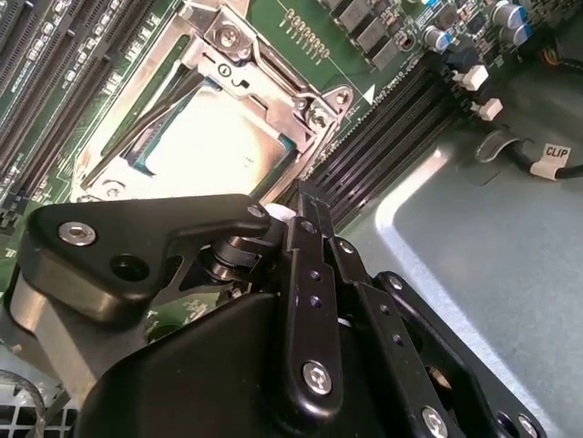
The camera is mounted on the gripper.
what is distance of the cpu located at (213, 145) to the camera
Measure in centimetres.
The depth is 13.2 cm.
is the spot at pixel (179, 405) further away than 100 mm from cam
no
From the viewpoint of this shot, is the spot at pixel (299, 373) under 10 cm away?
yes
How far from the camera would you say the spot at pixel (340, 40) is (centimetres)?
About 12.9 cm from the camera.
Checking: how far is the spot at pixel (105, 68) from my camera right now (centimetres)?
Roughly 11.0 cm.
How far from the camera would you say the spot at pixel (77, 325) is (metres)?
It's 0.063 m away.
